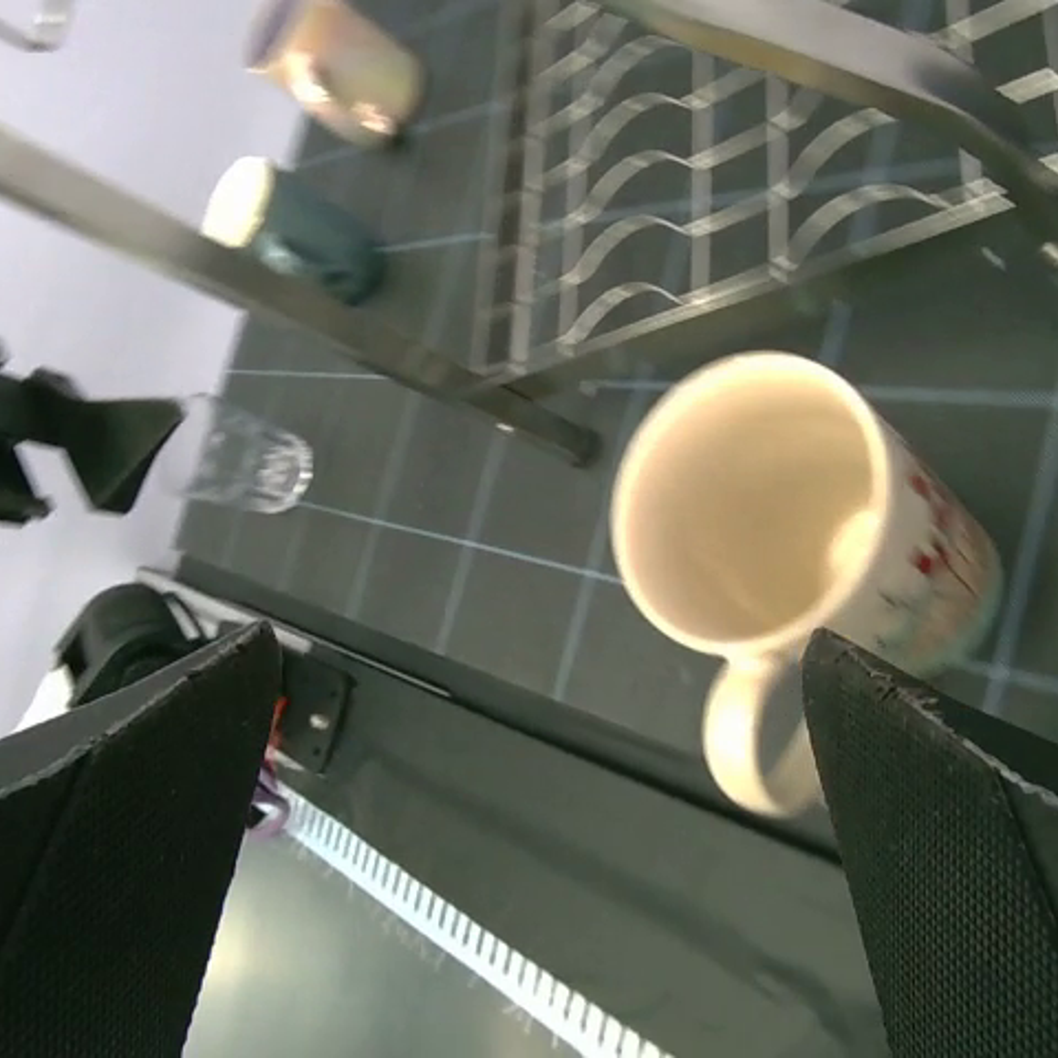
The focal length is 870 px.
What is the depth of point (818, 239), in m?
0.422
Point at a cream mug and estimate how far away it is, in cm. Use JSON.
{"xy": [774, 516], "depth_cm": 33.5}
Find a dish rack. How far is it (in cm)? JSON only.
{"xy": [691, 199], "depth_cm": 48.0}
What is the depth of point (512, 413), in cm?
44.8
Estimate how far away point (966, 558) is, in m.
0.289
